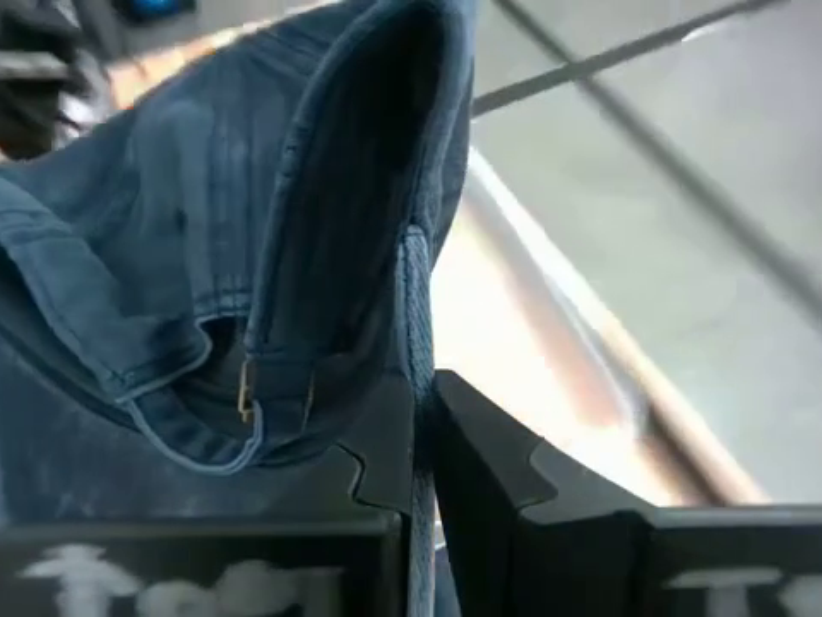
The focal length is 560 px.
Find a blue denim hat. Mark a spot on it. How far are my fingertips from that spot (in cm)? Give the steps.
Where the fingertips would meet: pixel (431, 401), depth ≈ 10.9 cm
Blue denim hat: pixel (161, 263), depth ≈ 16.6 cm
Ahead = object depth - fingertip depth = 16.6 - 10.9 = 5.7 cm
Right of the fingertips ≈ -7.5 cm
Down from the fingertips ≈ -3.1 cm
Straight-line distance = √(ahead² + right² + down²) = √(5.7² + (-7.5)² + (-3.1)²) = 9.9 cm
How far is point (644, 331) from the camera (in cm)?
145.6
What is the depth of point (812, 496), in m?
1.259
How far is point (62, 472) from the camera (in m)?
0.170
